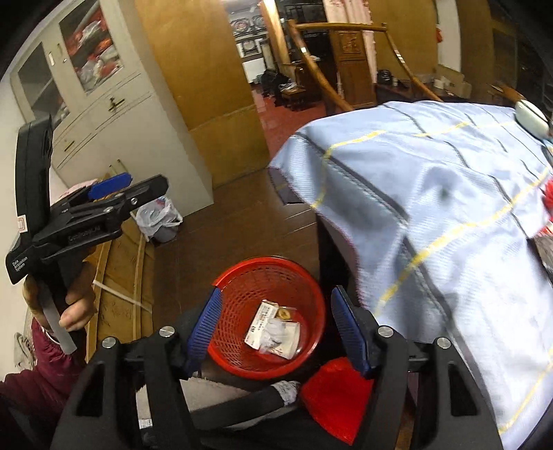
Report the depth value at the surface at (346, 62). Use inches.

Around 25.9 in

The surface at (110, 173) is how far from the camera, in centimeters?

Around 95.9 cm

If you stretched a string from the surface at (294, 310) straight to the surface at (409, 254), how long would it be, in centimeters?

Around 33.7 cm

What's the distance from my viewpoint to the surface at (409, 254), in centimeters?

Around 12.9 cm

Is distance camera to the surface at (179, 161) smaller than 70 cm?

No

